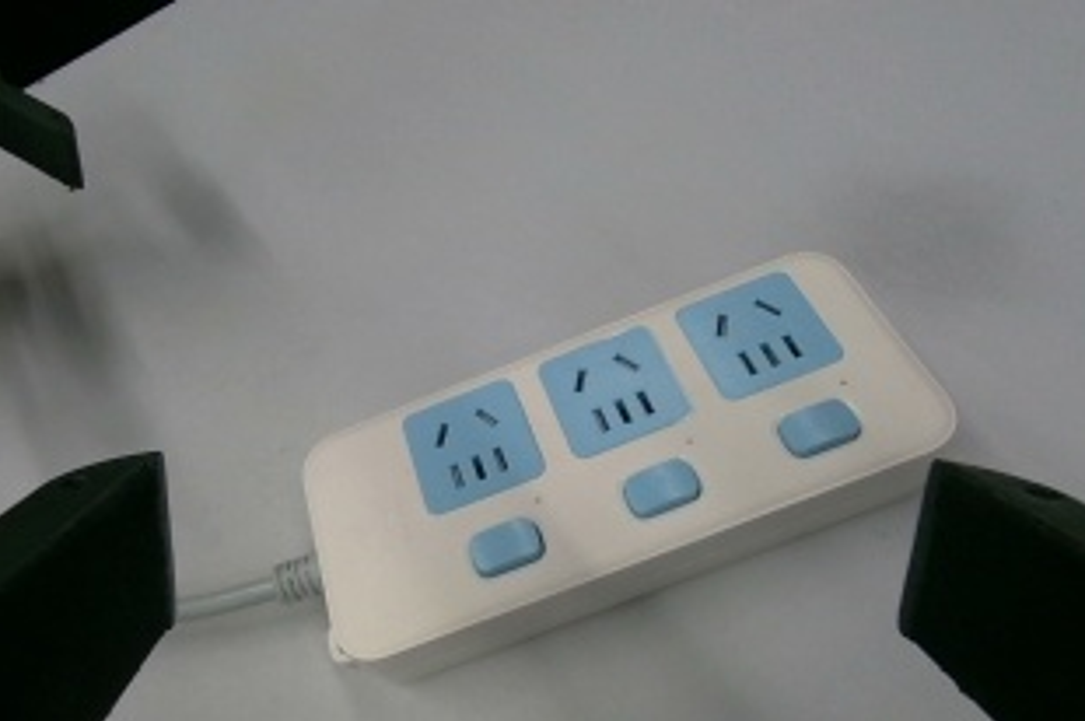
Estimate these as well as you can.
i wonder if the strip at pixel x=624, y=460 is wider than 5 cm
Yes.
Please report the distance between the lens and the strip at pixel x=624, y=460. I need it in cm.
20.0 cm.
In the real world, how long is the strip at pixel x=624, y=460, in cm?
19.5 cm.
